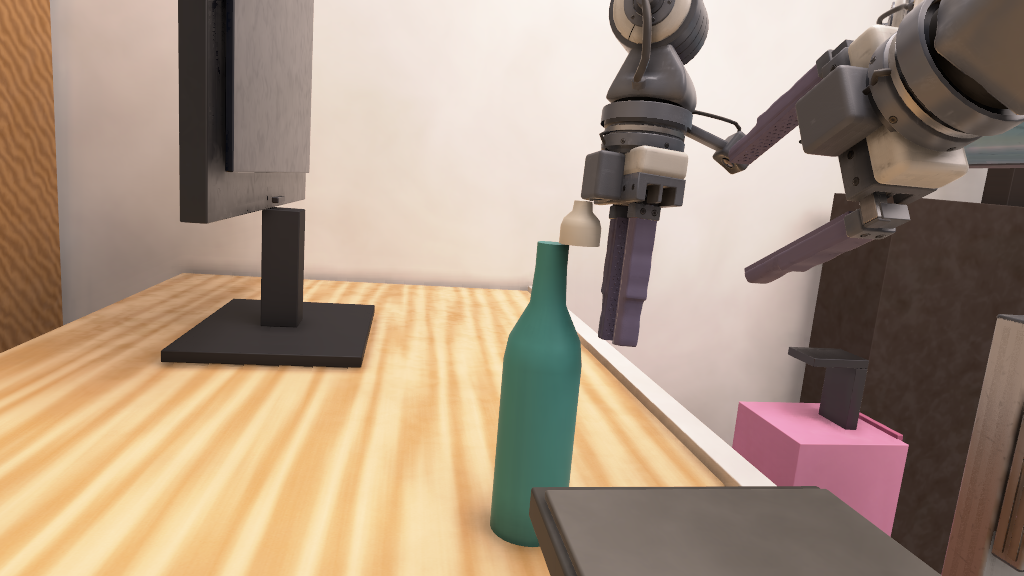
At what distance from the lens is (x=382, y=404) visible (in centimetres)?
80.3

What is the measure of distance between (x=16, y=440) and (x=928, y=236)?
5.979 feet

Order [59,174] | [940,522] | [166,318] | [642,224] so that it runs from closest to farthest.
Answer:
1. [642,224]
2. [166,318]
3. [59,174]
4. [940,522]

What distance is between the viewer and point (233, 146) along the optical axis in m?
0.75

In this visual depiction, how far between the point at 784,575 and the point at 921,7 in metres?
0.27

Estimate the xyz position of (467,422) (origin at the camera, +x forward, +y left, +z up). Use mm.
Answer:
(767, 55, -166)

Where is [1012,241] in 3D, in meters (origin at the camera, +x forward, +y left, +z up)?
(1.597, -1.288, 0.120)

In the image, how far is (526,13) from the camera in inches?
63.75

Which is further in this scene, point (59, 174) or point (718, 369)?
point (718, 369)

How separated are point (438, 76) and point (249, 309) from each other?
797mm

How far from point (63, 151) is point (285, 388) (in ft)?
3.71

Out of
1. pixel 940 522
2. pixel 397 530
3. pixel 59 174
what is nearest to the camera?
pixel 397 530

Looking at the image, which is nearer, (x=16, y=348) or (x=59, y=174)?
(x=16, y=348)

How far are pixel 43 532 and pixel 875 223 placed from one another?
614 millimetres

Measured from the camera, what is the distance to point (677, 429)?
77.2cm

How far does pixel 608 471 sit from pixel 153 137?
142.9 cm

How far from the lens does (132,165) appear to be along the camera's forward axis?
60.34 inches

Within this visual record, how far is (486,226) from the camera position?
1702mm

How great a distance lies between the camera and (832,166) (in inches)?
72.31

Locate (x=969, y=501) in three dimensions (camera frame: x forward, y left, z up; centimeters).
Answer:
(82.5, -60.8, -28.4)

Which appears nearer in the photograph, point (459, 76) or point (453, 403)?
point (453, 403)

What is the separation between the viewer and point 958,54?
25.5 cm

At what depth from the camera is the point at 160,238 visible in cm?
157.3
